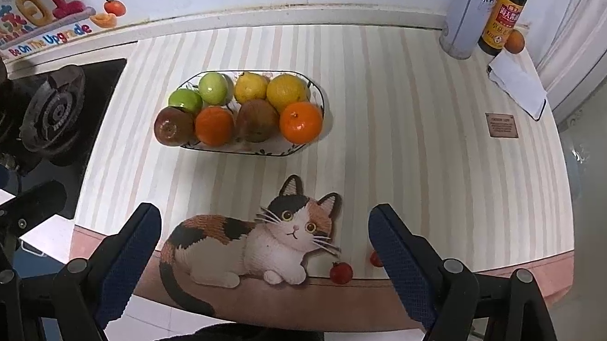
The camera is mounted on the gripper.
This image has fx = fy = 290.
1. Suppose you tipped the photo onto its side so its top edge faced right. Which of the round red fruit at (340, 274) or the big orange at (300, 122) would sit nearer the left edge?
the round red fruit
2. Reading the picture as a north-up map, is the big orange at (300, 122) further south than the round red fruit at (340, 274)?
no
